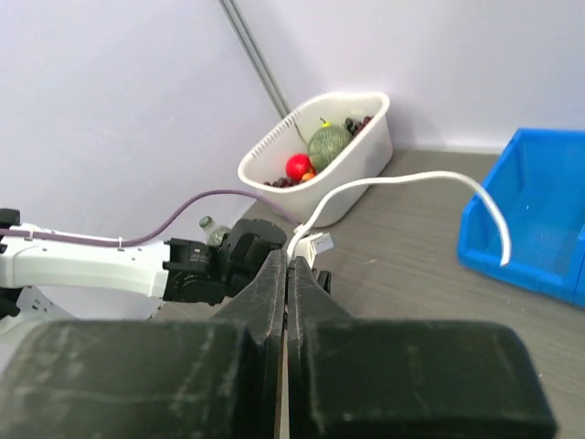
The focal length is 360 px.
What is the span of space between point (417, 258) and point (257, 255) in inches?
12.45

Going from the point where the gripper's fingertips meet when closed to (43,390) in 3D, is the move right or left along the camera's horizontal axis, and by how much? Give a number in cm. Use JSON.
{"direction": "left", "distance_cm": 1.9}

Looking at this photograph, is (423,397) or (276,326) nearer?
(423,397)

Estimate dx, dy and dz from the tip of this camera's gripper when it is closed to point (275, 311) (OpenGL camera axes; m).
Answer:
(-0.002, -0.004, 0.063)

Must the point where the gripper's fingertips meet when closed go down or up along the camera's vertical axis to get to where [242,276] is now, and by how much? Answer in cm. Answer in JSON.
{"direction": "down", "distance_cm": 5.7}

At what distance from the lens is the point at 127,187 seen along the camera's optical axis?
0.82 metres

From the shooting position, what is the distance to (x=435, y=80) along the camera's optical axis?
732mm

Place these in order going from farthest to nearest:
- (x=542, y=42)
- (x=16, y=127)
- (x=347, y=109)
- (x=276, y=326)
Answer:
(x=347, y=109)
(x=16, y=127)
(x=542, y=42)
(x=276, y=326)

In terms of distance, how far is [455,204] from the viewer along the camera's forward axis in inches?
26.71

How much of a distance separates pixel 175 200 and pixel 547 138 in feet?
2.58

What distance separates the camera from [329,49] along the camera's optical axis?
0.84 metres

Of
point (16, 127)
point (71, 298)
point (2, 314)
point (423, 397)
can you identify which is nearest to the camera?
point (423, 397)

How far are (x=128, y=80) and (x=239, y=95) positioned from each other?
294 millimetres

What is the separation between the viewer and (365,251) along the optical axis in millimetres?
697

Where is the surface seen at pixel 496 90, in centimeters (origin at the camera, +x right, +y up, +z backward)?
(38.4, 24.4, -67.1)

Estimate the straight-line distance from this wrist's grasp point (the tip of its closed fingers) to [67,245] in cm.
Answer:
36.8

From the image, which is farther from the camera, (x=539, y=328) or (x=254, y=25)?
(x=254, y=25)

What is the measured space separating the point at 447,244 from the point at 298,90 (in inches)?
23.95

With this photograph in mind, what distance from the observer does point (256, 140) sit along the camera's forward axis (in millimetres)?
1046

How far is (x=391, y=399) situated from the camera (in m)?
0.03

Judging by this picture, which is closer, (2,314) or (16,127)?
(2,314)

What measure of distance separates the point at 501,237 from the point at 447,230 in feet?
0.30

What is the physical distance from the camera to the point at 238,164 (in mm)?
1019

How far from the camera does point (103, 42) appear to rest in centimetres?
73.3

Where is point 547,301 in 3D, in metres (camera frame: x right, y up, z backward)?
(0.351, -0.114, -0.491)

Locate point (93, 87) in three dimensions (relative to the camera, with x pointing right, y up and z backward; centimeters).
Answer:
(-41.6, 27.4, -73.7)

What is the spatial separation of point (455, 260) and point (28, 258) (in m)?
0.60
